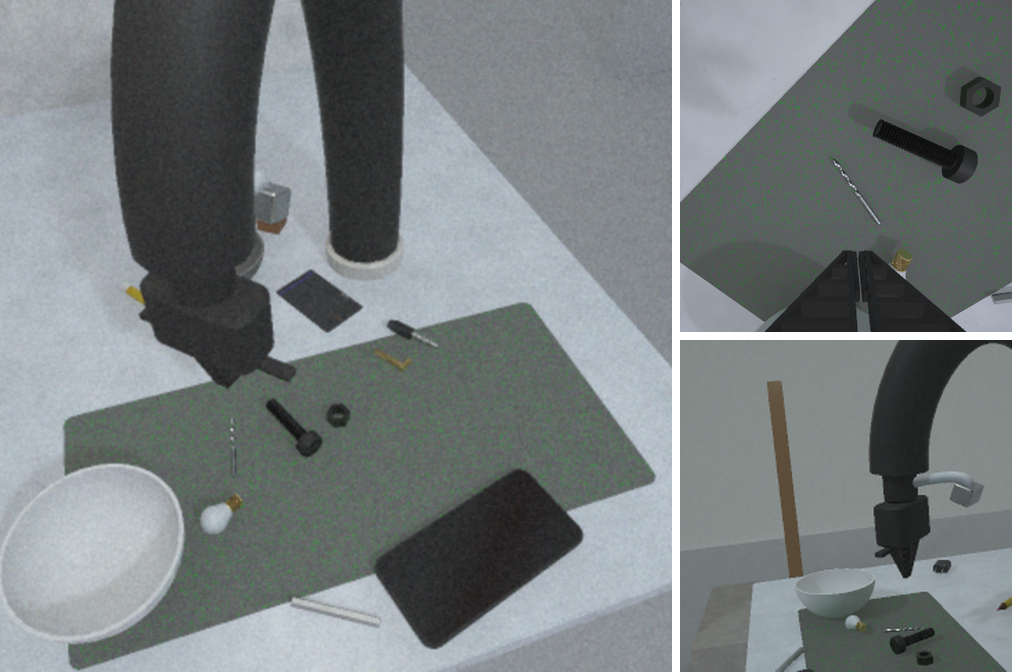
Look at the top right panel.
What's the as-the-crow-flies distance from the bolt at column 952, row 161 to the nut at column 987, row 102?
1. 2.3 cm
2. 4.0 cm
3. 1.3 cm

2

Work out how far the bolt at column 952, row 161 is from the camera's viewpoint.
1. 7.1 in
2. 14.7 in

1

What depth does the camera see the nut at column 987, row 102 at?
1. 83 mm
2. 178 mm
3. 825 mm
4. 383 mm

2

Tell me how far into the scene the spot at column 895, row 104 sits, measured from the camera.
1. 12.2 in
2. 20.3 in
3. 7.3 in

3

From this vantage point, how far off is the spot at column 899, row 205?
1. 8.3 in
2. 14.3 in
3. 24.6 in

1

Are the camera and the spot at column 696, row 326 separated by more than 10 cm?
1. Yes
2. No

1

